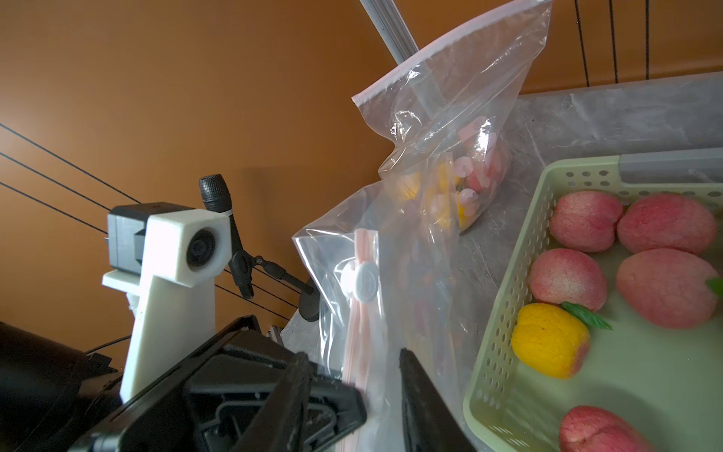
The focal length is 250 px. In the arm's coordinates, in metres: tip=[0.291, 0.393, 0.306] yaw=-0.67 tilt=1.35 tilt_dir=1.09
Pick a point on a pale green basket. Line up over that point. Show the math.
Pale green basket: at (651, 374)
Where the gripper would land: below the image
Offset right in the image: about 0.111 m
Offset up in the image: about 0.047 m
Image right, in the arm's axes = (cos(yaw), sin(yaw)) = (cos(-0.67), sin(-0.67)) = (0.784, -0.621)
Image up, in the arm's axes = (-sin(yaw), cos(yaw)) = (0.621, 0.784)
Move = offset right * image right + offset up * image up = 0.111 * (0.784, -0.621) + 0.047 * (0.621, 0.784) = (0.116, -0.032) m
Target = tip + move = (0.291, 0.393) + (0.116, -0.032) = (0.407, 0.361) m
Length of the move = sqrt(0.116^2 + (-0.032)^2) = 0.120 m
Already lined up (within 0.02 m)? 0.120 >= 0.02, so no
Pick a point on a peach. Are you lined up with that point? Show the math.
Peach: at (588, 212)
Where the gripper would land: below the image
Offset right in the image: about 0.144 m
Offset up in the image: about 0.176 m
Image right, in the arm's axes = (cos(yaw), sin(yaw)) = (cos(-0.67), sin(-0.67)) = (0.784, -0.621)
Image up, in the arm's axes = (-sin(yaw), cos(yaw)) = (0.621, 0.784)
Move = offset right * image right + offset up * image up = 0.144 * (0.784, -0.621) + 0.176 * (0.621, 0.784) = (0.222, 0.049) m
Target = tip + move = (0.291, 0.393) + (0.222, 0.049) = (0.513, 0.442) m
Length of the move = sqrt(0.222^2 + 0.049^2) = 0.227 m
Lined up (within 0.02 m)? 0.227 >= 0.02, so no
